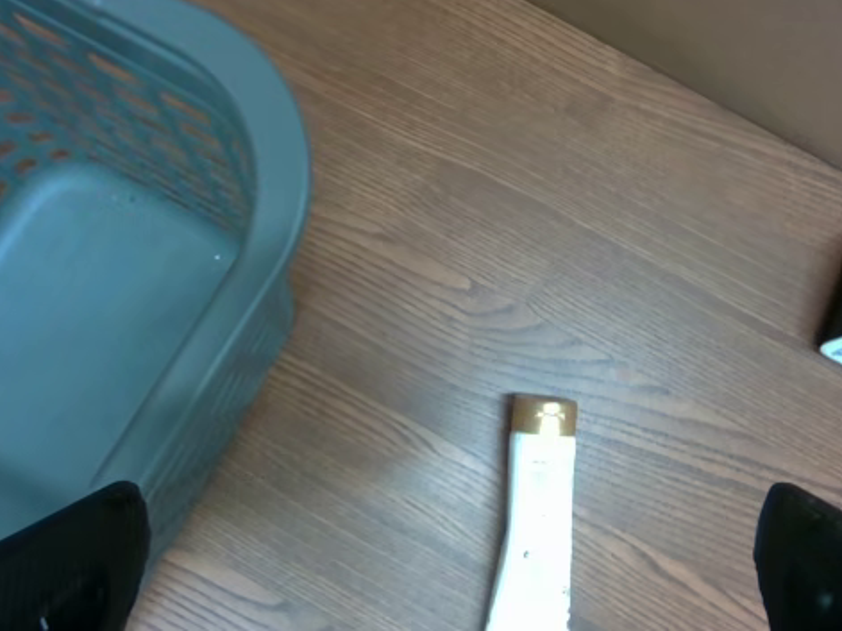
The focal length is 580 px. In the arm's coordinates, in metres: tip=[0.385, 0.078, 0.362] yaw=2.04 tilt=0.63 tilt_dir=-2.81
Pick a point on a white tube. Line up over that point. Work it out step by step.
White tube: at (533, 578)
Spot straight below the gripper: (392, 431)
Error right in the picture ≈ 0.104 m
Error up in the picture ≈ -0.103 m
Picture right, in the arm's axes = (cos(yaw), sin(yaw)) = (cos(2.04), sin(2.04)) = (-0.452, 0.892)
Picture up, in the arm's axes = (-sin(yaw), cos(yaw)) = (-0.892, -0.452)
Move = error right * picture right + error up * picture up = 0.104 * (-0.452, 0.892) + (-0.103) * (-0.892, -0.452) = (0.045, 0.139) m
Goal = tip + move = (0.385, 0.078) + (0.045, 0.139) = (0.430, 0.217) m
Distance to move = sqrt(0.045^2 + 0.139^2) = 0.146 m
Lined up to begin with (within 0.02 m)? 0.146 >= 0.02, so no
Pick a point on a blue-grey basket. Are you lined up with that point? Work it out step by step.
Blue-grey basket: at (88, 113)
Spot straight below the gripper: (392, 431)
Error right in the picture ≈ -0.181 m
Error up in the picture ≈ 0.180 m
Picture right, in the arm's axes = (cos(yaw), sin(yaw)) = (cos(2.04), sin(2.04)) = (-0.452, 0.892)
Picture up, in the arm's axes = (-sin(yaw), cos(yaw)) = (-0.892, -0.452)
Move = error right * picture right + error up * picture up = -0.181 * (-0.452, 0.892) + 0.180 * (-0.892, -0.452) = (-0.079, -0.243) m
Goal = tip + move = (0.385, 0.078) + (-0.079, -0.243) = (0.306, -0.165) m
Distance to move = sqrt((-0.079)^2 + (-0.243)^2) = 0.256 m
Lined up (within 0.02 m)? 0.256 >= 0.02, so no
